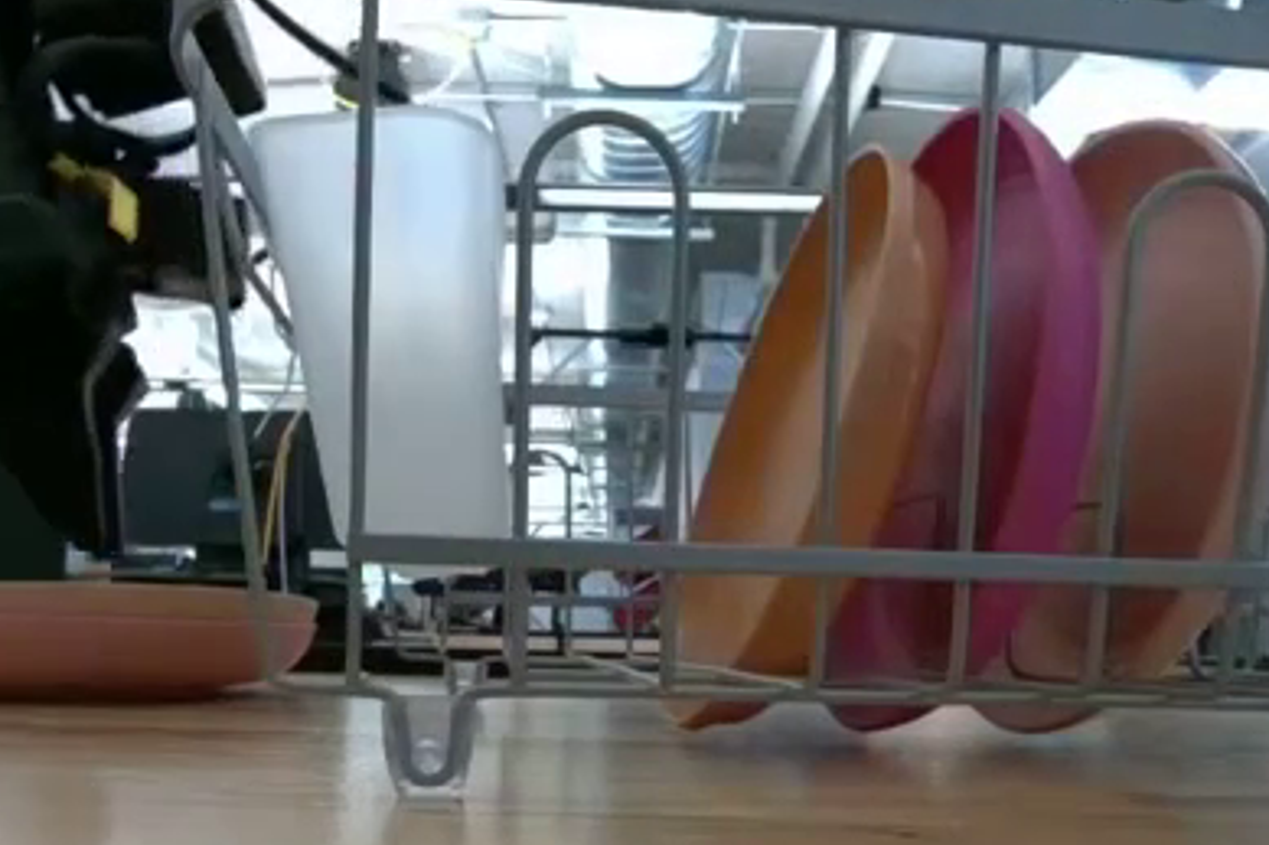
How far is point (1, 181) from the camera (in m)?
0.30
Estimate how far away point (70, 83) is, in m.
0.39
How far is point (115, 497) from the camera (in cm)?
40.7
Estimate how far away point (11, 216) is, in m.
0.30
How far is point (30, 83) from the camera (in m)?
0.38
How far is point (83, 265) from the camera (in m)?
0.33
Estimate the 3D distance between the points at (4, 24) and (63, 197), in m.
0.12
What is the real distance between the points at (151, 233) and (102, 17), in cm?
7.5
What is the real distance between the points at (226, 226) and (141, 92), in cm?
6.0
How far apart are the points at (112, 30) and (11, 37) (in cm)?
4.0
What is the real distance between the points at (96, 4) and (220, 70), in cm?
4.4
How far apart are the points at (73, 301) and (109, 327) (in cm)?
1.6
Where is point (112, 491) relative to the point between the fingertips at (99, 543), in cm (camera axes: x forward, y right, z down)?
2.2, -0.5, -2.0
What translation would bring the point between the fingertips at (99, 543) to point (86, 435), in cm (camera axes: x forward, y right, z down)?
-2.6, 0.8, -3.7
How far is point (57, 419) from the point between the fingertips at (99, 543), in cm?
5.0
